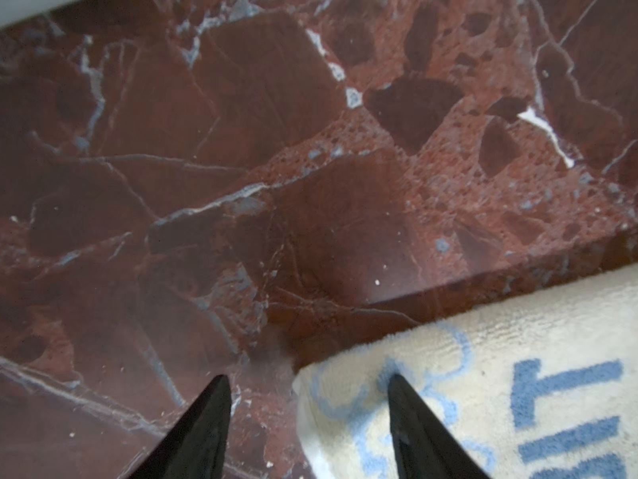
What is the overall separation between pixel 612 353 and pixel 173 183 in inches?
6.62

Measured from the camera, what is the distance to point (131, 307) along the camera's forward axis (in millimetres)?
101

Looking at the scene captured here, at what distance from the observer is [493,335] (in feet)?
0.319

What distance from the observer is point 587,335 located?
0.099 meters

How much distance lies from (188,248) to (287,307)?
0.139 feet

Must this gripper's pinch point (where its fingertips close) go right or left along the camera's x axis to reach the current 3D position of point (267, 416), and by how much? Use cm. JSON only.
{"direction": "left", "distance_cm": 1.8}

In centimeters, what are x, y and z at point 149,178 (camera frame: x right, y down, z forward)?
(-6.0, -2.0, 9.3)

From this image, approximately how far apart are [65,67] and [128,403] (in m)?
0.118

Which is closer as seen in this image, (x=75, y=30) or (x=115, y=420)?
(x=75, y=30)

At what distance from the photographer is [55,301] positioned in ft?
0.324

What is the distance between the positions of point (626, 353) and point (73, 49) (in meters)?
0.215

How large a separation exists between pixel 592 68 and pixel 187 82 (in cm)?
13.7

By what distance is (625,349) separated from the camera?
10.1 centimetres

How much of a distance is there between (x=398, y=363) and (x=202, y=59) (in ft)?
0.387

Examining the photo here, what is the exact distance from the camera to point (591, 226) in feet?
0.340

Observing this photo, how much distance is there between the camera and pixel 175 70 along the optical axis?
0.087m

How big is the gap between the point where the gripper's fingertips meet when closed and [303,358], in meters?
0.015

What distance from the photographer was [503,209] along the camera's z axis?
10.1 cm

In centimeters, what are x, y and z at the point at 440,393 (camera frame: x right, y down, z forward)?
(4.4, 5.2, 10.0)

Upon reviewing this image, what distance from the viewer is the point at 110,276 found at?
0.098 meters

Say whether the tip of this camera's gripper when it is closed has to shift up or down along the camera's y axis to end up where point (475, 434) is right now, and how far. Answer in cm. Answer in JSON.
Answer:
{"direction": "down", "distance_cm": 1.9}

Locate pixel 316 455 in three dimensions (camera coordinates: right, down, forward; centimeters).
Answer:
(-0.1, 7.6, 10.1)

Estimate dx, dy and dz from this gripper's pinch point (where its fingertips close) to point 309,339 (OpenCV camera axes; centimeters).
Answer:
(0.0, -1.4, 1.2)
